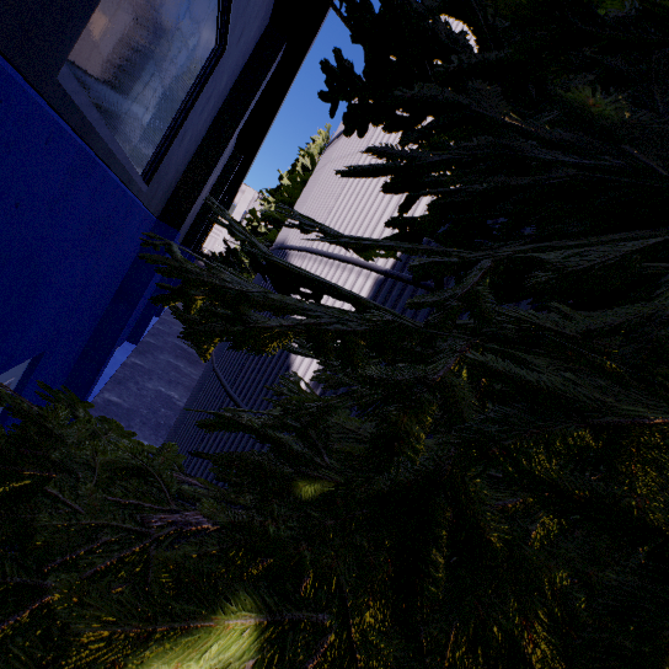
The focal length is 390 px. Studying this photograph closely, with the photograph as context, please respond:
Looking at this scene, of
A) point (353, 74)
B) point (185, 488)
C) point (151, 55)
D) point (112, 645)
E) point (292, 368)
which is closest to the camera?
point (112, 645)

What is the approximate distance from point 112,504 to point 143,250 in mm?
8038

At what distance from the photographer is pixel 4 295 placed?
3315 millimetres

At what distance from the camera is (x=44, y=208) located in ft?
10.3

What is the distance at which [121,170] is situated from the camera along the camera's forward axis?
4423 mm

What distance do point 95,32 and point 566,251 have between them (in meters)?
3.56

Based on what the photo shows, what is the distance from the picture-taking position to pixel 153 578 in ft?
4.17

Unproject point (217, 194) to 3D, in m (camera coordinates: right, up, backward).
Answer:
(-5.37, 6.45, -17.89)

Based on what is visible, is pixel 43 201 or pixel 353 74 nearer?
pixel 353 74

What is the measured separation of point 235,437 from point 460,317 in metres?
4.22

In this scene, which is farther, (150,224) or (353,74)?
(150,224)

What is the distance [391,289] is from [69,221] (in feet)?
13.0

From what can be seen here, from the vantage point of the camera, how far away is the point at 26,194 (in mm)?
2763

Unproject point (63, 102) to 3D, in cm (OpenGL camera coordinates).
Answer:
(-180, 155, -256)

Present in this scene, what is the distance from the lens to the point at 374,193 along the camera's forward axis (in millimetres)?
6718

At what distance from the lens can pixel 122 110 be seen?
3903 mm

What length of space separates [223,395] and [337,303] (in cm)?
310

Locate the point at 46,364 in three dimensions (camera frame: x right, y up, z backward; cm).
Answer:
(-440, -45, -602)

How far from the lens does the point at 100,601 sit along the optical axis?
1169 millimetres

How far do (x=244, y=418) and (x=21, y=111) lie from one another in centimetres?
220

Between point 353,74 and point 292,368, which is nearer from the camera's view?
point 353,74

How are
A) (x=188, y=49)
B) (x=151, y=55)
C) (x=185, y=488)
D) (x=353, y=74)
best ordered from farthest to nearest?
1. (x=188, y=49)
2. (x=151, y=55)
3. (x=353, y=74)
4. (x=185, y=488)

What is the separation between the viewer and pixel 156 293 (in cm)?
1779
